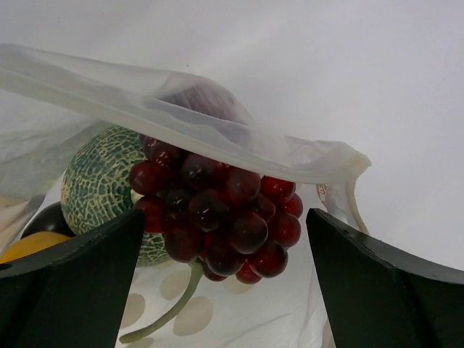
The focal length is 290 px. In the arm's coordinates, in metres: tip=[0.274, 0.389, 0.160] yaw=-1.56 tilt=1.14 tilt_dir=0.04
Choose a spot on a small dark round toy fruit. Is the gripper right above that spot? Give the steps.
Small dark round toy fruit: at (51, 220)
Spot straight below the gripper: (224, 214)
Error right in the picture ≈ -0.134 m
Error up in the picture ≈ 0.002 m
Picture right, in the arm's axes = (cos(yaw), sin(yaw)) = (cos(-1.56), sin(-1.56)) = (0.011, -1.000)
Picture up, in the arm's axes = (-sin(yaw), cos(yaw)) = (1.000, 0.011)
Move = error right × picture right + error up × picture up = -0.134 × (0.011, -1.000) + 0.002 × (1.000, 0.011) = (0.001, 0.134) m
Goal = tip + move = (0.274, 0.389) + (0.001, 0.134) = (0.275, 0.523) m
Length of the move = √(0.001² + 0.134²) = 0.134 m
Lined up (within 0.02 m)? 0.134 ≥ 0.02, so no
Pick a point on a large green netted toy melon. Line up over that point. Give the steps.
Large green netted toy melon: at (96, 188)
Spot straight below the gripper: (224, 214)
Error right in the picture ≈ -0.087 m
Error up in the picture ≈ 0.021 m
Picture right, in the arm's axes = (cos(yaw), sin(yaw)) = (cos(-1.56), sin(-1.56)) = (0.011, -1.000)
Picture up, in the arm's axes = (-sin(yaw), cos(yaw)) = (1.000, 0.011)
Move = error right × picture right + error up × picture up = -0.087 × (0.011, -1.000) + 0.021 × (1.000, 0.011) = (0.020, 0.087) m
Goal = tip + move = (0.274, 0.389) + (0.020, 0.087) = (0.294, 0.476) m
Length of the move = √(0.020² + 0.087²) = 0.089 m
Lined up before the move (within 0.02 m)? 0.089 ≥ 0.02, so no
